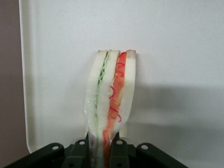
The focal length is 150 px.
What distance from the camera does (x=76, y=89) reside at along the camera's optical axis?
21.0cm

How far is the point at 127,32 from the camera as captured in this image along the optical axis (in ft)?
0.621

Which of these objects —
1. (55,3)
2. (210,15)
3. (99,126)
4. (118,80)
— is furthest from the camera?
(55,3)

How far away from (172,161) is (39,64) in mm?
199

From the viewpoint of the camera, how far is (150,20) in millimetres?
183

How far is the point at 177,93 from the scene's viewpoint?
0.192 metres

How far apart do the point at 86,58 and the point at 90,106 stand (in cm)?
8.4

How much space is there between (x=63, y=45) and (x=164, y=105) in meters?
0.156

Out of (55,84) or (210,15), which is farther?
(55,84)

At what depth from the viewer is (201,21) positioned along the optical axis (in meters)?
0.175

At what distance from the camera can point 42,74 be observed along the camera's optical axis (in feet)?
0.701

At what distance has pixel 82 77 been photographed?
0.206 metres

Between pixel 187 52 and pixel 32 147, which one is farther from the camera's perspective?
pixel 32 147

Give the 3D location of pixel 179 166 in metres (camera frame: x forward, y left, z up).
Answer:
(0.089, -0.041, -0.050)

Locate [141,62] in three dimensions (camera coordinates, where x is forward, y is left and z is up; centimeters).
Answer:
(19.2, -3.8, 2.7)

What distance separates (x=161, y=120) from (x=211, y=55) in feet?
0.339

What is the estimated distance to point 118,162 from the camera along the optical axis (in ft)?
0.289
